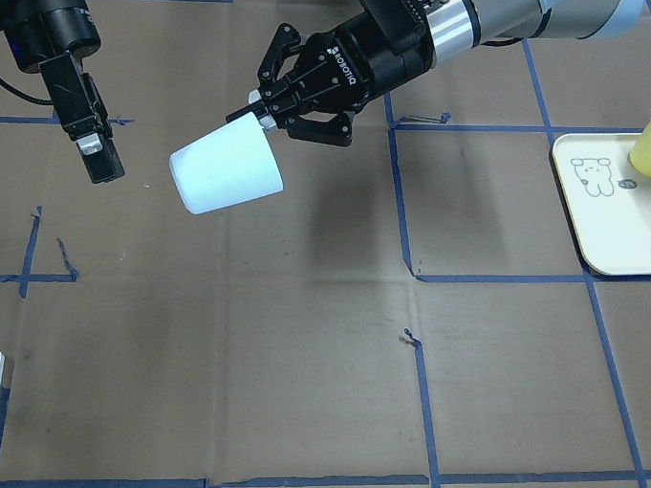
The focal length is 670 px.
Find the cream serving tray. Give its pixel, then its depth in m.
(623, 216), 0.923 m
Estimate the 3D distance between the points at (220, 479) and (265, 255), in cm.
27.2
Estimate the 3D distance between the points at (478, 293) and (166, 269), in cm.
40.3
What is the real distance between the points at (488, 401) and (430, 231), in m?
0.23
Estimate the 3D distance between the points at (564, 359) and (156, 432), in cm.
50.2
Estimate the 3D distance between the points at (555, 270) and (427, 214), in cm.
18.0
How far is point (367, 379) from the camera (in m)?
0.80
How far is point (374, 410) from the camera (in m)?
0.78
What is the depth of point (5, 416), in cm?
75.7
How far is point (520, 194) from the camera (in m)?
0.94
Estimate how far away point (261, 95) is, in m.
0.60
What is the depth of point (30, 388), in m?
0.77
